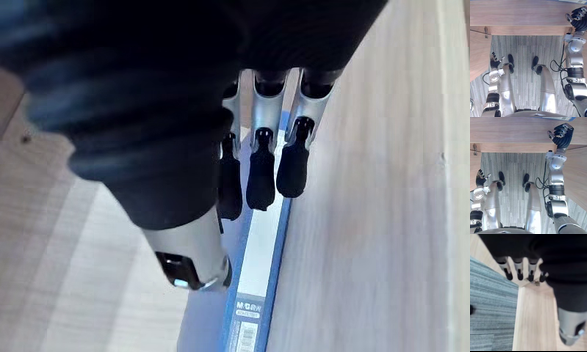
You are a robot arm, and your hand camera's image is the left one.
the spot at [50, 262] depth beyond the spot at [132, 211]:
25.0 centimeters
lens-to-blue folder @ [259, 289] distance:
21.3 centimeters
the spot at [271, 269]/the spot at [27, 240] closer to camera:
the spot at [271, 269]
the spot at [93, 342] camera depth:
32.1 centimeters
sensor-to-spot at [328, 303] distance:
15.0 centimeters
camera depth of the spot at [271, 191]:
12.6 centimeters
straight-line distance the spot at [27, 240] to the blue folder @ [259, 289]:
32.9 centimeters
